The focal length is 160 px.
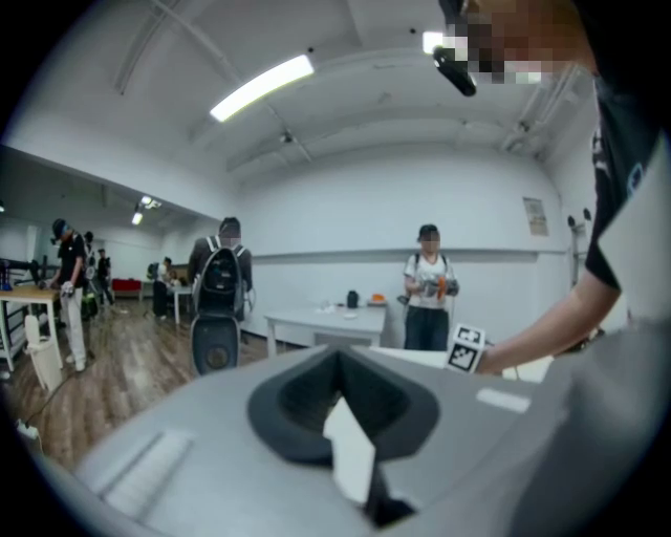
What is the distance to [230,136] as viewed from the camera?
6.022 feet

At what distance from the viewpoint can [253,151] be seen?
2.192 m

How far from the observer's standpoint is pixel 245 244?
8.695ft

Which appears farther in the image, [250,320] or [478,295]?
[250,320]

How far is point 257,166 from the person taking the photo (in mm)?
2436

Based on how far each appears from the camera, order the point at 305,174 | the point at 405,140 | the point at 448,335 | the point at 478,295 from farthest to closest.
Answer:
1. the point at 305,174
2. the point at 405,140
3. the point at 478,295
4. the point at 448,335

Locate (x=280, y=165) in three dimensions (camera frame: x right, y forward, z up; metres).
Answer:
(-1.023, 2.472, 1.868)

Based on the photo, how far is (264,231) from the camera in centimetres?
252.2

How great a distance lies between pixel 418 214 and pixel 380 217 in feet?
1.622

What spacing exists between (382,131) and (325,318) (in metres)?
2.491

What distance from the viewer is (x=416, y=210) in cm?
180.9

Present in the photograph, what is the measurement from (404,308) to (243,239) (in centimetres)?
289.9

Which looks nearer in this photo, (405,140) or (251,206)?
(405,140)

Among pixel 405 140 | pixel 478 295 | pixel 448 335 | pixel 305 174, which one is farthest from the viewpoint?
pixel 305 174

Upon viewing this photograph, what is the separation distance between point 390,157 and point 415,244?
132.6cm

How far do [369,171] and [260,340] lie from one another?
3.193 m

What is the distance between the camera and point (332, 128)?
68.37 inches

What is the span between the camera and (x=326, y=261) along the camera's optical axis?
223.4cm

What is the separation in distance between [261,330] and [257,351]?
560 mm

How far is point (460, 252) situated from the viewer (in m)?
1.656

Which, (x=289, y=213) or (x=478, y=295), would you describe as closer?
(x=478, y=295)

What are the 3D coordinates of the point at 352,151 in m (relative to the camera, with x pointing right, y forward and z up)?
(0.243, 2.123, 1.817)

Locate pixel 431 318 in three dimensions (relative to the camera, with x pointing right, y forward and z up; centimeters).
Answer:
(78.0, 116.5, -41.4)
